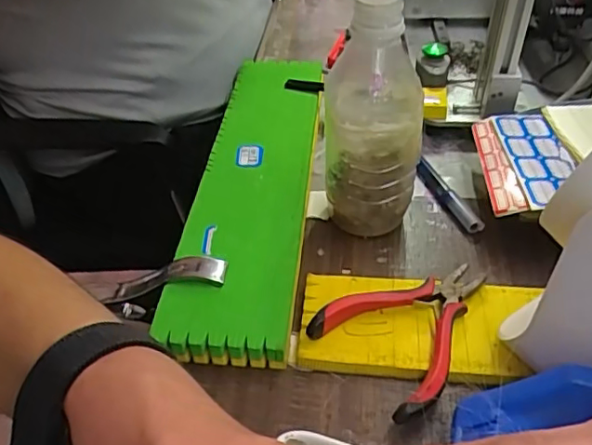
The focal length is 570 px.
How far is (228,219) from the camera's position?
41.2cm

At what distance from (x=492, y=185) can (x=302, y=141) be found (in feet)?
0.486

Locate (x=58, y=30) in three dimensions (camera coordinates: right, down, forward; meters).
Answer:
(-0.257, -0.207, 0.619)

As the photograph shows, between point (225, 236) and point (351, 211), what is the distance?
0.295 feet

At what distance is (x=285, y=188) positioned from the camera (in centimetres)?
42.5

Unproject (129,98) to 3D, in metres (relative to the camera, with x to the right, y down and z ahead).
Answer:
(-0.188, -0.140, 0.648)

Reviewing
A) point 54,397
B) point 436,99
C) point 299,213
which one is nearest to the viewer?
point 54,397

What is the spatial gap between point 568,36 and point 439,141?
0.159 m

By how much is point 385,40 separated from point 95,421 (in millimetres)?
243

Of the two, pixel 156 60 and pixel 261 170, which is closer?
pixel 261 170

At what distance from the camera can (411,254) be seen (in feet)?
1.325

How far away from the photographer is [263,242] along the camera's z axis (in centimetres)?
39.0

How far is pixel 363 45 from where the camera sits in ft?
1.115

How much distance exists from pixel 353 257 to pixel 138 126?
0.339m

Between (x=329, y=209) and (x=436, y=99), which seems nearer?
(x=329, y=209)

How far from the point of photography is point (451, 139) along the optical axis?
499 millimetres

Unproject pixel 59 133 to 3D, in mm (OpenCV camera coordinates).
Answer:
(-274, -103, 665)

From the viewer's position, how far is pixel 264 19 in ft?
2.472

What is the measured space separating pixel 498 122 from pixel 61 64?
0.469 meters

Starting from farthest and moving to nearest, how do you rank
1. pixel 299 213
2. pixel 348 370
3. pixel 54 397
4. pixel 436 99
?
pixel 436 99, pixel 299 213, pixel 348 370, pixel 54 397

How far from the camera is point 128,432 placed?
0.172 m

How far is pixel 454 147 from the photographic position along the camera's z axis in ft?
1.636

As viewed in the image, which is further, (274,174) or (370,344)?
(274,174)
